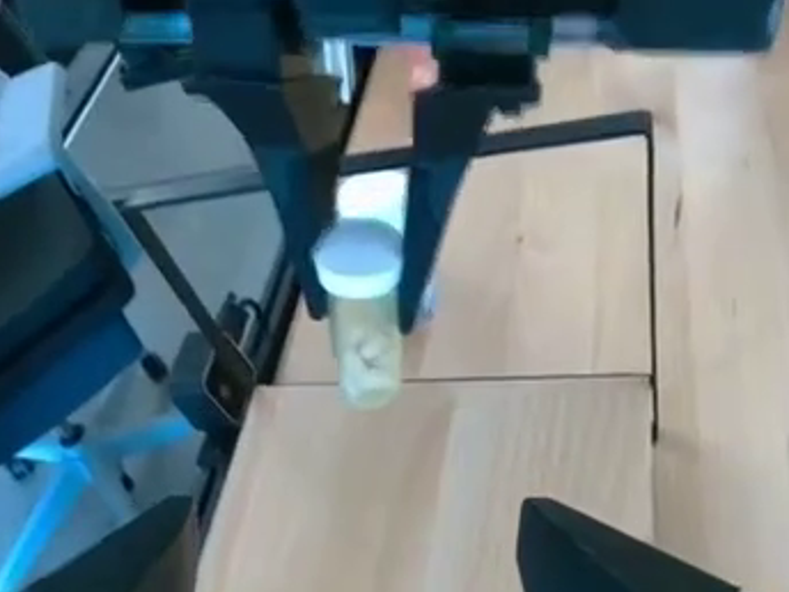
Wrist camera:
Quick one: depth of the small medicine bottle at (365, 313)? No need to be exact.
approximately 222 mm

